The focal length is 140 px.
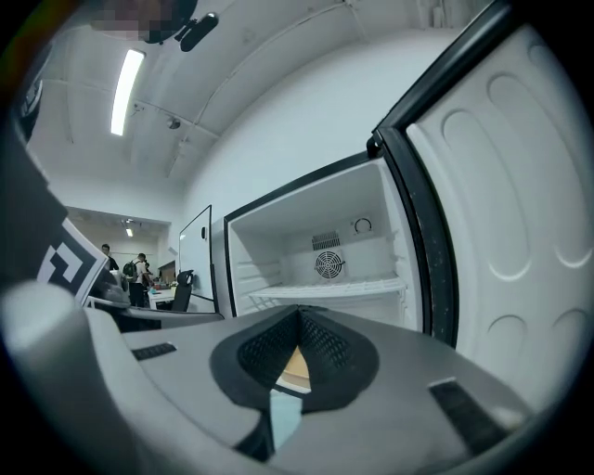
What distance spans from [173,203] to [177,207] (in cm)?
12.1

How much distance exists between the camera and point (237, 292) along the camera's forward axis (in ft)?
1.063

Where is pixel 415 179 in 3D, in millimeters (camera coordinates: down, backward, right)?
(-57, -111, 118)

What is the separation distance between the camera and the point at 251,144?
106.8 centimetres

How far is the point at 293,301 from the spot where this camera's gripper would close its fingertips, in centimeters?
40.0

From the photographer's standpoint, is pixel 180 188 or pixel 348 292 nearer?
pixel 348 292

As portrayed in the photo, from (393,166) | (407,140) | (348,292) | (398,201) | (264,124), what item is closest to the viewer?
(407,140)

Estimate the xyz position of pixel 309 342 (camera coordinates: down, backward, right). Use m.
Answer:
(0.077, -0.086, 0.009)

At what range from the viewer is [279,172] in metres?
0.809

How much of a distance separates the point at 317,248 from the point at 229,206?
1024 mm

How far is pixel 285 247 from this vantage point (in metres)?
0.506

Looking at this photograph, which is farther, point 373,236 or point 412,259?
point 373,236

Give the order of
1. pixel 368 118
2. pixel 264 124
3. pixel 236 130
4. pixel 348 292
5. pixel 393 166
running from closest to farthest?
pixel 393 166 < pixel 348 292 < pixel 368 118 < pixel 264 124 < pixel 236 130

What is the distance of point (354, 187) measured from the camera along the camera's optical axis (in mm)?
244

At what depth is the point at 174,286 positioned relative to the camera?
1.908 m

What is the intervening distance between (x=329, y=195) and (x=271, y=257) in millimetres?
288

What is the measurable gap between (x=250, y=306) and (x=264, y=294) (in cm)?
7.4

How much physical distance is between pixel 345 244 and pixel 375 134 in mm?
301

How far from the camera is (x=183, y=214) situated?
2.143 metres

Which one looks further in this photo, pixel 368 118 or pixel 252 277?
pixel 368 118

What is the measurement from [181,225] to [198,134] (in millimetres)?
1595

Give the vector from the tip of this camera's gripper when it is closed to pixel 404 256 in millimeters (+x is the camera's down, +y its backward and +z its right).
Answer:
(-23, -68, 162)

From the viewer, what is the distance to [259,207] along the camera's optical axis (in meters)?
0.294

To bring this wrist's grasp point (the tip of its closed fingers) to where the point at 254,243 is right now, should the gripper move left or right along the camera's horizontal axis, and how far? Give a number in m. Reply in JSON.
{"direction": "left", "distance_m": 0.122}

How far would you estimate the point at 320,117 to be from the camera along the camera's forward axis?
645 mm

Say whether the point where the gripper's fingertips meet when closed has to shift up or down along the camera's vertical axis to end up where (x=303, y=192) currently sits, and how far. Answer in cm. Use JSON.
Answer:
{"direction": "up", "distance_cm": 13.3}

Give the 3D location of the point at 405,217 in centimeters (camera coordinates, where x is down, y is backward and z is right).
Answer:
(-2.4, -15.9, 14.3)
